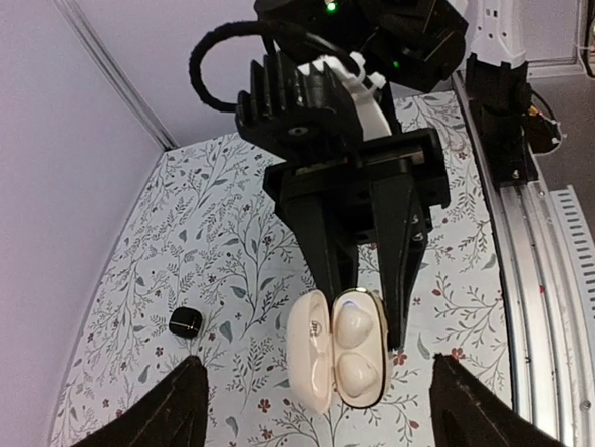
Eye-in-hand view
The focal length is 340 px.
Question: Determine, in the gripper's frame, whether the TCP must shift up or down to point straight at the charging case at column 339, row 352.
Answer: down

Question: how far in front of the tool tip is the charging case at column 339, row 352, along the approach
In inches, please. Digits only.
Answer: 1.2

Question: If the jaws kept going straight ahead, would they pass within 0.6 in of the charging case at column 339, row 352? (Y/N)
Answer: N

